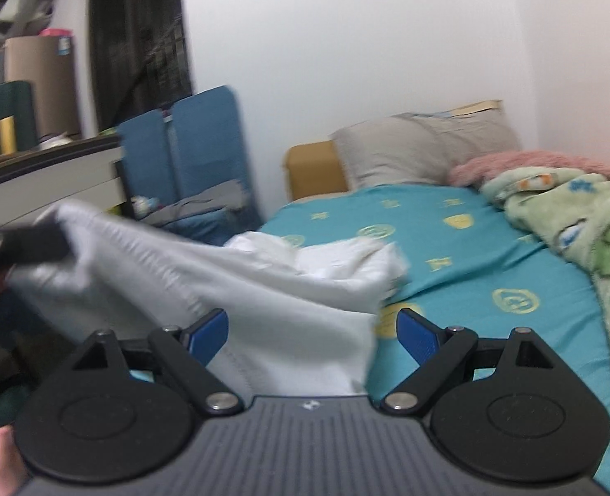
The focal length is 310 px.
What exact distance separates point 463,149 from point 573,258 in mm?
630

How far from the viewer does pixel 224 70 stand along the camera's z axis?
1.192m

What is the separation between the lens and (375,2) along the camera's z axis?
3.008 ft

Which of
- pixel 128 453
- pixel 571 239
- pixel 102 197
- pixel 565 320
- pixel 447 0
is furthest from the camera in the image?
pixel 447 0

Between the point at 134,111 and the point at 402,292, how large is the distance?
177.5 cm

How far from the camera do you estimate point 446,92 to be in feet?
3.302

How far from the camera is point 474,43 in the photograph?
88.3 centimetres

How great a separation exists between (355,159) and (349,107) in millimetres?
290

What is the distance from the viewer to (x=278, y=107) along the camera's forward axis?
1.206m

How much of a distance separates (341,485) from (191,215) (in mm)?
1085

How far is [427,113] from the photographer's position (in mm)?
976

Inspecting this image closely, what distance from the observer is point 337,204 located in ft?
2.898

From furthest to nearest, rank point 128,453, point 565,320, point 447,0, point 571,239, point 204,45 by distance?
1. point 204,45
2. point 447,0
3. point 571,239
4. point 565,320
5. point 128,453

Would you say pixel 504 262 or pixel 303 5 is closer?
pixel 504 262

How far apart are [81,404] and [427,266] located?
50.2 centimetres

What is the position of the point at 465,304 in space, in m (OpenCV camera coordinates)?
(0.221, 0.079, 0.378)

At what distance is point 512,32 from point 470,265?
114.6 cm

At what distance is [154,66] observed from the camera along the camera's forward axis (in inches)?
52.28

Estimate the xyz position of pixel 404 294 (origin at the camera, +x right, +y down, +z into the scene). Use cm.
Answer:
(13.8, 6.4, 40.6)

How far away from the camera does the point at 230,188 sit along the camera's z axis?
1247mm

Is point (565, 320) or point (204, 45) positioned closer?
point (565, 320)

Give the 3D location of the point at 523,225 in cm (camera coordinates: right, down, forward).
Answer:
(44.6, -4.3, 50.8)

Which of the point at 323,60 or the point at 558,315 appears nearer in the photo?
the point at 558,315
